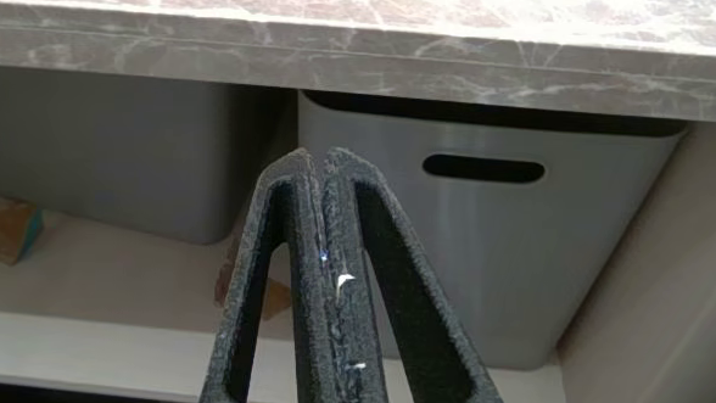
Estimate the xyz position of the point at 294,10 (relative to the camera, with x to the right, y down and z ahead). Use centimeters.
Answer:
(-3.1, -8.6, 35.6)

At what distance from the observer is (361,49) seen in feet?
1.18

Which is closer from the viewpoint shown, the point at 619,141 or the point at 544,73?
the point at 544,73

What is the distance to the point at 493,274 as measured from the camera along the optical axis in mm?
622

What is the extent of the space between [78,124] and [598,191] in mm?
437

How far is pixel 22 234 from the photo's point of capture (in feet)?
2.52

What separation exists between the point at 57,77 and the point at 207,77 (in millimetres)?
336

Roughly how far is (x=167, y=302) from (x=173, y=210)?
9.0 cm

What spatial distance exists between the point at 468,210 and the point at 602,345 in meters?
0.18

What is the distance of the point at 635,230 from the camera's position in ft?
1.98

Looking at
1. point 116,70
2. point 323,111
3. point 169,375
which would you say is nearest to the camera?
point 116,70

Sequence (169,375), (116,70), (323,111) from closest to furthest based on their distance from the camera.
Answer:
1. (116,70)
2. (323,111)
3. (169,375)

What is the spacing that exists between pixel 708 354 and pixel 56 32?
43.7 centimetres

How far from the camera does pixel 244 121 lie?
0.72 metres

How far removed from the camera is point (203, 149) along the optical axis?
2.249 ft

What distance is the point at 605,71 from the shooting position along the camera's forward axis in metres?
0.37

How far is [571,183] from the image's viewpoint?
54.6 cm

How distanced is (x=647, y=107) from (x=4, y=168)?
0.62 m

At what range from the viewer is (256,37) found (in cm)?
35.3

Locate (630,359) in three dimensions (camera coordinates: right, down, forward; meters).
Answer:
(0.195, 0.116, 0.607)

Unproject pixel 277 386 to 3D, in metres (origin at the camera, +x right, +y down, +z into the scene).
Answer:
(-0.075, 0.165, 0.700)

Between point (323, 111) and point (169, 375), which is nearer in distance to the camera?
point (323, 111)
